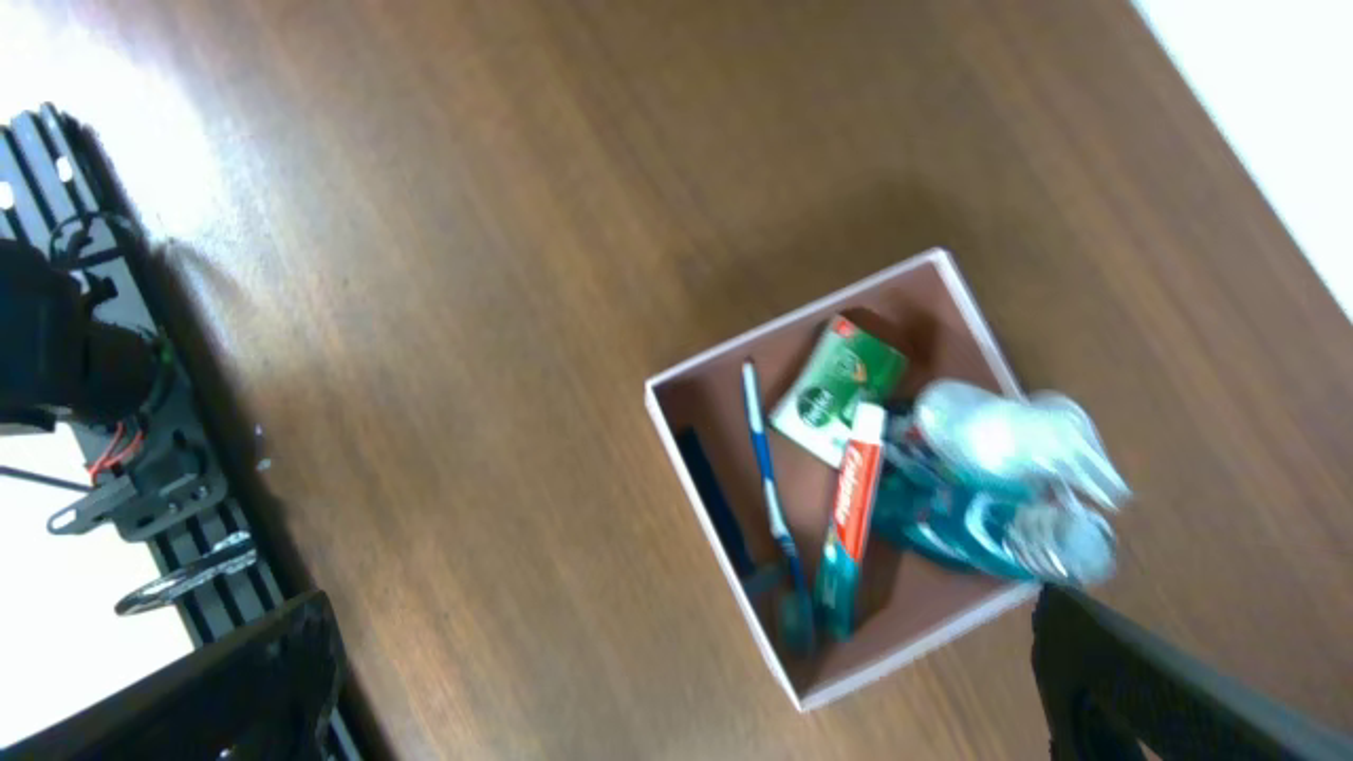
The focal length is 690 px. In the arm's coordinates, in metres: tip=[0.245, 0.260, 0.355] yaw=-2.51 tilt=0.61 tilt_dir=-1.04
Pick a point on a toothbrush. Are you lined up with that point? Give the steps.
Toothbrush: at (795, 603)
Spot straight below the gripper: (635, 526)
Gap right in the picture ≈ 0.105 m
Gap up in the picture ≈ -0.048 m
Picture right, in the arm's axes = (cos(yaw), sin(yaw)) = (cos(-2.51), sin(-2.51)) = (-0.807, -0.590)
Picture up, in the arm's axes = (-sin(yaw), cos(yaw)) = (0.590, -0.807)
Move = gap right · picture right + gap up · picture up = 0.105 · (-0.807, -0.590) + (-0.048) · (0.590, -0.807) = (-0.113, -0.023) m
Goal = tip + move = (0.245, 0.260) + (-0.113, -0.023) = (0.132, 0.237) m
Length of the move = √((-0.113)² + (-0.023)²) = 0.115 m
Lined up (within 0.02 m)? 0.115 ≥ 0.02, so no
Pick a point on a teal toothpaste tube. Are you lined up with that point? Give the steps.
Teal toothpaste tube: at (861, 463)
Spot straight below the gripper: (635, 526)
Gap right in the picture ≈ 0.139 m
Gap up in the picture ≈ 0.041 m
Picture right, in the arm's axes = (cos(yaw), sin(yaw)) = (cos(-2.51), sin(-2.51)) = (-0.807, -0.590)
Picture up, in the arm's axes = (-sin(yaw), cos(yaw)) = (0.590, -0.807)
Move = gap right · picture right + gap up · picture up = 0.139 · (-0.807, -0.590) + 0.041 · (0.590, -0.807) = (-0.088, -0.115) m
Goal = tip + move = (0.245, 0.260) + (-0.088, -0.115) = (0.157, 0.145) m
Length of the move = √((-0.088)² + (-0.115)²) = 0.145 m
Lined up (within 0.02 m)? 0.145 ≥ 0.02, so no
